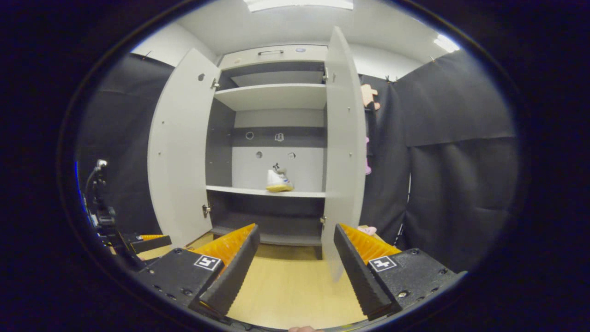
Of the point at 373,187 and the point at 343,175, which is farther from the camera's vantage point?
the point at 373,187

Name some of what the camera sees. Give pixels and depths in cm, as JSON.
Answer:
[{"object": "shelved shoe", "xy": [278, 180], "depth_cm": 47.1}]

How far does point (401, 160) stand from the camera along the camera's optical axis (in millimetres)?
922

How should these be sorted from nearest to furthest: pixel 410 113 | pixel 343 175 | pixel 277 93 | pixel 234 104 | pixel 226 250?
1. pixel 226 250
2. pixel 343 175
3. pixel 277 93
4. pixel 234 104
5. pixel 410 113

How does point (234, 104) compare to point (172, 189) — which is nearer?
point (172, 189)

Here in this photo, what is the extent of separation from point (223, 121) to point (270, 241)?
0.639m

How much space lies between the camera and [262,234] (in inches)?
20.05

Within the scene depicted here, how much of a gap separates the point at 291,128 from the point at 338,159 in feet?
1.528

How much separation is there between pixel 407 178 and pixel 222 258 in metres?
1.260

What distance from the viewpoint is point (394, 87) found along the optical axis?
3.127ft

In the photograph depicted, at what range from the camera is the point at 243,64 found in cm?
49.4

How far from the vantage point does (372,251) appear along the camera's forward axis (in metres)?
0.080

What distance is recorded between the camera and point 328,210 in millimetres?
414

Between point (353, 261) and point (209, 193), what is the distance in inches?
23.37

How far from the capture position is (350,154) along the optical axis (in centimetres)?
25.9

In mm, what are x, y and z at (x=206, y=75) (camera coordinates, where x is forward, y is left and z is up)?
(395, 353, 414)

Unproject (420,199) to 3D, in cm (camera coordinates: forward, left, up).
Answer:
(76.3, -92.8, -27.4)

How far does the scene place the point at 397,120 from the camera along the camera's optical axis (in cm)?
93.8
